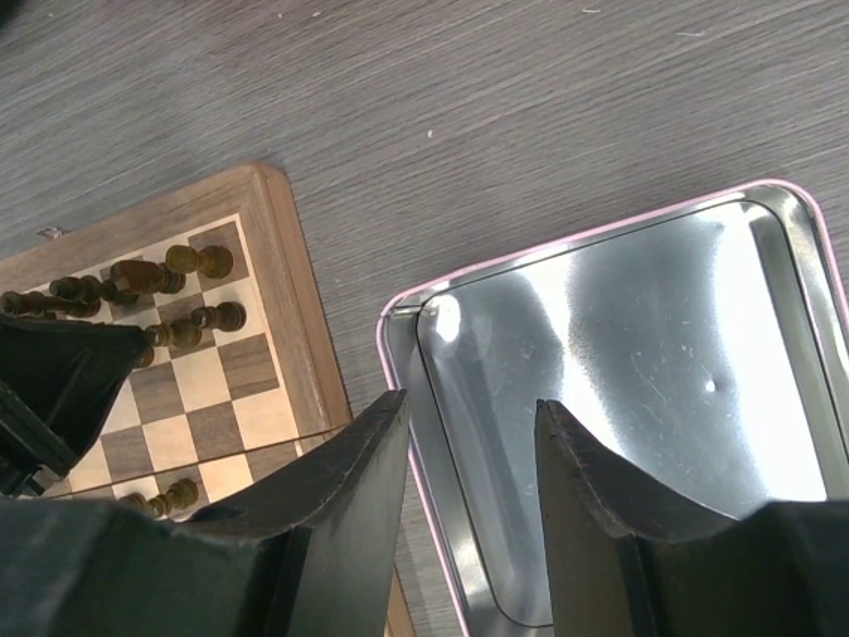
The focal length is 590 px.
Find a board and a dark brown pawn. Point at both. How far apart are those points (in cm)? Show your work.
Board: at (217, 414), depth ≈ 31.1 cm
Dark brown pawn: at (214, 262), depth ≈ 29.5 cm
Difference in the image plane ≈ 7.9 cm
Depth difference = 31.1 - 29.5 = 1.6 cm
Distance = √(difference in the image plane² + depth difference²) = √(7.9² + 1.6²) = 8.1 cm
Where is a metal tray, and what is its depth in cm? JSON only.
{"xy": [689, 329], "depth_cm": 27.4}
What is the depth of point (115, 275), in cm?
27.6
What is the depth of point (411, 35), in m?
0.297
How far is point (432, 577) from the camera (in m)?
0.318
